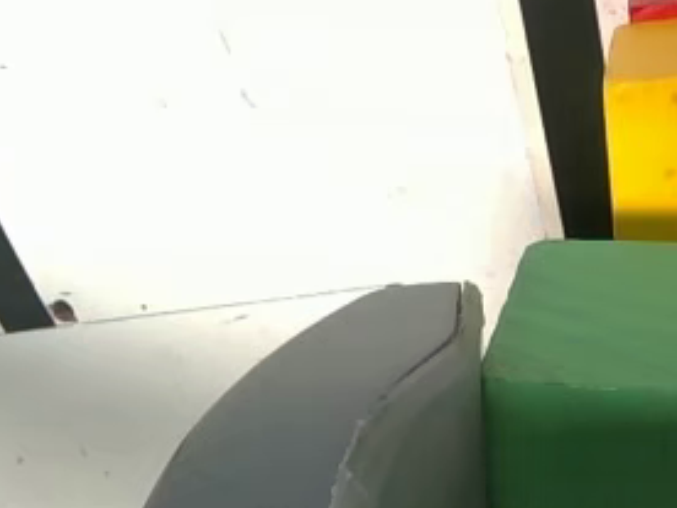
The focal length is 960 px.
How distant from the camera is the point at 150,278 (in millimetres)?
308

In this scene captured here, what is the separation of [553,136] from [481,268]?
0.044m

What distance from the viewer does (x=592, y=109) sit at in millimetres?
245

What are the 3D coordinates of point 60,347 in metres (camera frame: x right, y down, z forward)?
(-0.091, 0.032, 0.331)

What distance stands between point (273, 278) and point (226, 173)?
0.113 feet

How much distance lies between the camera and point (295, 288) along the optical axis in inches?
11.62

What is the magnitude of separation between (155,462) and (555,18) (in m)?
0.207

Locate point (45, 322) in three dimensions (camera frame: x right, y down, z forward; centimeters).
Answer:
(-9.4, 2.3, 32.8)

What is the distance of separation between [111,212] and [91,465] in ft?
0.346

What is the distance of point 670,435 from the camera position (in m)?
0.105

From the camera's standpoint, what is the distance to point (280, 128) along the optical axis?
0.896 ft

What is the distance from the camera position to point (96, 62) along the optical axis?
28.0 centimetres

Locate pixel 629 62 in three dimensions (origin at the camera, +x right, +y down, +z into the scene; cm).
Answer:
(5.2, -3.4, 17.0)

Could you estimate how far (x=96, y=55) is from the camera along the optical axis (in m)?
0.279

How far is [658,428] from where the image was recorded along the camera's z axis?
0.345ft

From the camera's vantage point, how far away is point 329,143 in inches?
10.65

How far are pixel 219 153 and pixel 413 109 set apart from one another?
0.190 feet
